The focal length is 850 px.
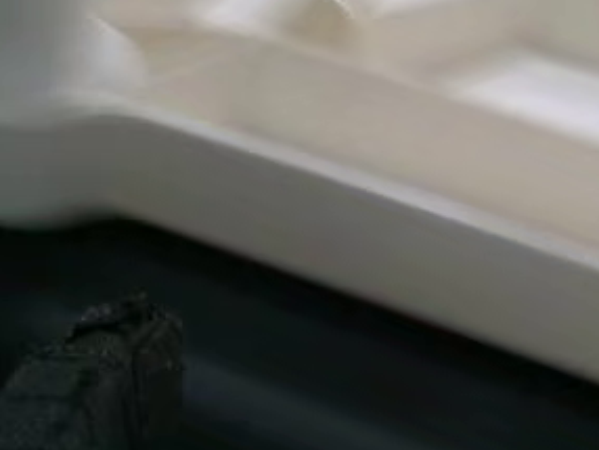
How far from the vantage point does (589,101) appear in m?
0.250

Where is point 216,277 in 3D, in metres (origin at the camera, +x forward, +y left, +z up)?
(0.185, 0.017, -0.011)

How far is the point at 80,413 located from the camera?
75mm

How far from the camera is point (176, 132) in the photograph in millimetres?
170

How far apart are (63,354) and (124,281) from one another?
0.319ft

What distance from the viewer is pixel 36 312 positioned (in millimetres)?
176

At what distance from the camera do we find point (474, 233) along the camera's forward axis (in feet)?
0.527

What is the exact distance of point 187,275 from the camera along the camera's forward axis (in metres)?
0.184

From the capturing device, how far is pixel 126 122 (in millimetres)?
173

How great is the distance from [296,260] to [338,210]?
0.018 m

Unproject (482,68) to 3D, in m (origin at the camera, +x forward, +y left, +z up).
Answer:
(0.257, -0.056, 0.048)

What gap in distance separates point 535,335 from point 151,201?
84 millimetres

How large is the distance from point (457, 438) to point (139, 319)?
0.090 meters

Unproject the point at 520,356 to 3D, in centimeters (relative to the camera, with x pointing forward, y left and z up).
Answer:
(17.6, -4.7, -2.8)

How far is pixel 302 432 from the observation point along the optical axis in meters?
0.164

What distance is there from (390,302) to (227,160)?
0.147 ft

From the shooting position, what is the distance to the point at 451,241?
0.536 ft
